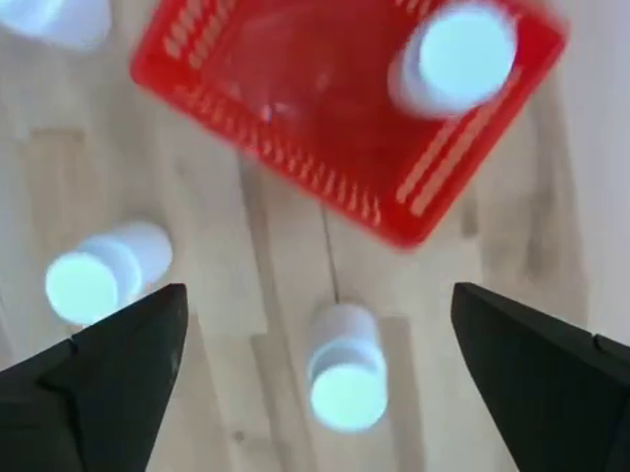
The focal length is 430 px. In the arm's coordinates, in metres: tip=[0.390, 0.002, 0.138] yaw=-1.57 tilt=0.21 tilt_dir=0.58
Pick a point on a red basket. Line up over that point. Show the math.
Red basket: pixel (268, 66)
Spot straight below the gripper: (337, 218)
Offset right in the image ≈ -0.039 m
Offset up in the image ≈ 0.085 m
Image right, in the arm's axes = (cos(yaw), sin(yaw)) = (cos(-1.57), sin(-1.57)) = (0.001, -1.000)
Image up, in the arm's axes = (-sin(yaw), cos(yaw)) = (1.000, 0.001)
Move = offset right × image right + offset up × image up = -0.039 × (0.001, -1.000) + 0.085 × (1.000, 0.001) = (0.085, 0.039) m
New position = tip + move = (0.390, 0.002) + (0.085, 0.039) = (0.475, 0.041) m
Length of the move = √(0.085² + 0.039²) = 0.094 m
Lined up to begin with (within 0.02 m)? 0.094 ≥ 0.02, so no
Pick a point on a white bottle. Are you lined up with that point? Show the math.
White bottle: pixel (70, 24)
Spot straight below the gripper: (337, 218)
Offset right in the image ≈ -0.131 m
Offset up in the image ≈ 0.100 m
Image right, in the arm's axes = (cos(yaw), sin(yaw)) = (cos(-1.57), sin(-1.57)) = (0.001, -1.000)
Image up, in the arm's axes = (-sin(yaw), cos(yaw)) = (1.000, 0.001)
Move = offset right × image right + offset up × image up = -0.131 × (0.001, -1.000) + 0.100 × (1.000, 0.001) = (0.100, 0.131) m
New position = tip + move = (0.390, 0.002) + (0.100, 0.131) = (0.490, 0.133) m
Length of the move = √(0.100² + 0.131²) = 0.165 m
Lined up (within 0.02 m)? 0.165 ≥ 0.02, so no
